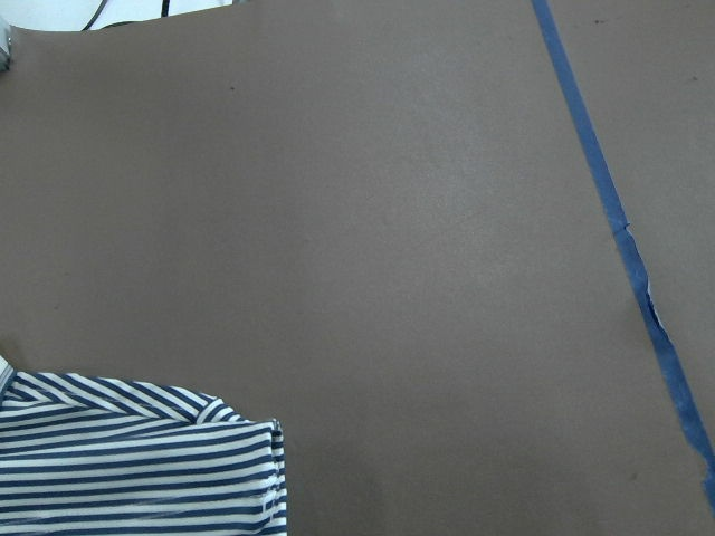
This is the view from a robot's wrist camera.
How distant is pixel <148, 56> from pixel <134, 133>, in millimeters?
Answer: My estimate is 66mm.
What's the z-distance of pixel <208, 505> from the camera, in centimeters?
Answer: I'd say 24.3cm.
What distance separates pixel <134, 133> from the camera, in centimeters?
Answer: Maybe 34.3cm.
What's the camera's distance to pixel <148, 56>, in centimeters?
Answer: It's 36.7cm away.
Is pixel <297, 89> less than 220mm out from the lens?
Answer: nope
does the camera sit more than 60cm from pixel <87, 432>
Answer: nope
